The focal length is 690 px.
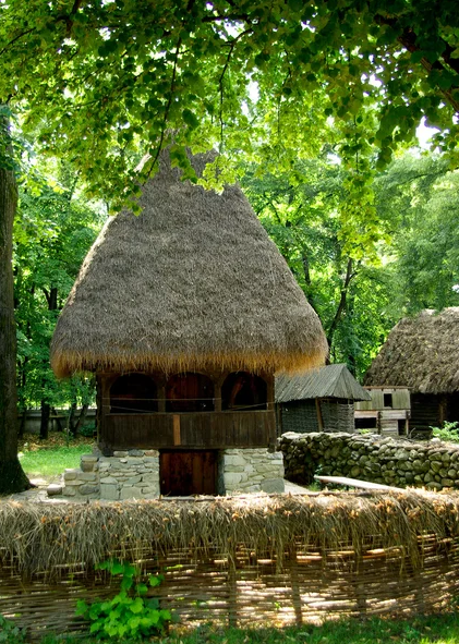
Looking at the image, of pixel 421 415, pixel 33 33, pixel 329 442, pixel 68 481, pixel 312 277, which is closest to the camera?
pixel 33 33

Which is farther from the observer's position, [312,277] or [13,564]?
[312,277]

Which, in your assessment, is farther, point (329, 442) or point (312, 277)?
point (312, 277)

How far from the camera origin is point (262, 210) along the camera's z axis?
92.7ft

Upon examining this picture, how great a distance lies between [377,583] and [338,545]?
53cm

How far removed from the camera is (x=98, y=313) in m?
12.2

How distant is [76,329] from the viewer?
12042mm

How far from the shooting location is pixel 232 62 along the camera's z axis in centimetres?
656

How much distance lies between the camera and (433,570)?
241 inches

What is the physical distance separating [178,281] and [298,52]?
7.83m

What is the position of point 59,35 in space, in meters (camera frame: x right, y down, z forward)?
(-1.57, -2.65, 6.35)

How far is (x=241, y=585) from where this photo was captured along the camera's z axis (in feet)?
18.6

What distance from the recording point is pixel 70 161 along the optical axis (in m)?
7.54

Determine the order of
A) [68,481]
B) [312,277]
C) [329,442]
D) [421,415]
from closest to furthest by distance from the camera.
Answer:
[68,481] < [329,442] < [421,415] < [312,277]

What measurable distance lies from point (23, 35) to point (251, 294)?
6.64 meters

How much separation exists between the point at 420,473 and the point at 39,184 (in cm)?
944

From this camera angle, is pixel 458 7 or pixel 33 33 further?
pixel 33 33

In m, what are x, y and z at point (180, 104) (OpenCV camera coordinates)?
(-0.41, -1.82, 5.75)

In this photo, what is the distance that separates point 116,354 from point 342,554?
22.4 ft

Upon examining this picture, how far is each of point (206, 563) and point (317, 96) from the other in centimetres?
495

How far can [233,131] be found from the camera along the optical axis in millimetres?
7632

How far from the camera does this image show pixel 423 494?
622cm

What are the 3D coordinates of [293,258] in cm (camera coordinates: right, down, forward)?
(277, -272, 2960)
